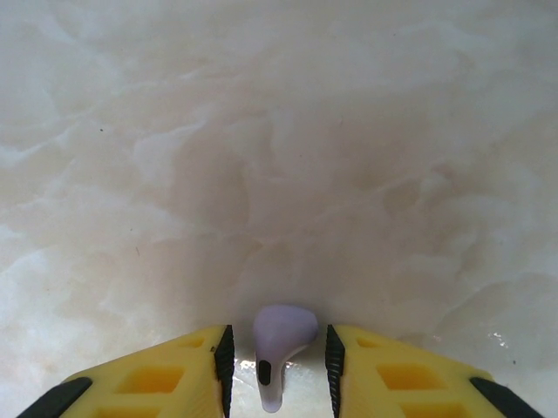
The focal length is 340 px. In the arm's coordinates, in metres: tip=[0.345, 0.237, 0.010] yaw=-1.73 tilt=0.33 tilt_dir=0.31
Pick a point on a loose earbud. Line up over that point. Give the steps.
Loose earbud: pixel (283, 331)
Spot straight below the gripper: (281, 342)
Offset right in the picture: about 0.001 m
Offset up in the picture: about 0.005 m
Picture right, in the arm's axes = (cos(yaw), sin(yaw)) = (cos(-1.73), sin(-1.73)) = (-0.159, -0.987)
Picture up, in the arm's axes = (-sin(yaw), cos(yaw)) = (0.987, -0.159)
Move = offset right * picture right + offset up * picture up = 0.001 * (-0.159, -0.987) + 0.005 * (0.987, -0.159) = (0.005, -0.002) m
Target = tip + move = (0.345, 0.237) + (0.005, -0.002) = (0.350, 0.235) m
Length of the move = sqrt(0.005^2 + (-0.002)^2) = 0.005 m
Lined up to begin with (within 0.02 m)? 0.005 < 0.02, so yes
